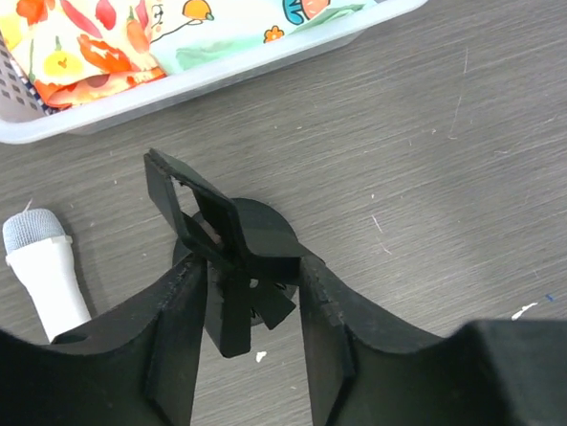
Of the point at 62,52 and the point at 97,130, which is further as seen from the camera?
the point at 97,130

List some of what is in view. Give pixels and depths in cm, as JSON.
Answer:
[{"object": "black stand", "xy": [235, 233], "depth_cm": 14.6}, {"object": "white mic", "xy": [47, 270], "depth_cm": 30.4}, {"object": "table", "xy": [475, 173], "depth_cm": 39.1}]

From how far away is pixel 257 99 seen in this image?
383 millimetres

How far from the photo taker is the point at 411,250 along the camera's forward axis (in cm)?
37.4

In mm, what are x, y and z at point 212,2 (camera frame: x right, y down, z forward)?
(-58, -170, 331)

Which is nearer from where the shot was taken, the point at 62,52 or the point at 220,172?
the point at 62,52

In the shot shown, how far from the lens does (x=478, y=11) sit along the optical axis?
0.42 metres

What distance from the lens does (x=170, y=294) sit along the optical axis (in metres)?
0.10

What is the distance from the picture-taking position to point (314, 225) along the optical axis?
36.9 cm

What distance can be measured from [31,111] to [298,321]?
272 mm

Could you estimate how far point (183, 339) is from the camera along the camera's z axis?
0.10 meters

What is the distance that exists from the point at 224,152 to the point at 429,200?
191 millimetres

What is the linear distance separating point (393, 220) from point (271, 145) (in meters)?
0.13

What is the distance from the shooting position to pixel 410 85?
399 mm

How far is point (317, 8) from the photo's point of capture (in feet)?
1.05

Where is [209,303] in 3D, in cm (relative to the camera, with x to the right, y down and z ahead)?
(-2.9, 3.5, 15.8)

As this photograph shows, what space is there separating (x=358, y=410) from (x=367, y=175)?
0.33 meters

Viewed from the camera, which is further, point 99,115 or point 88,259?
point 88,259
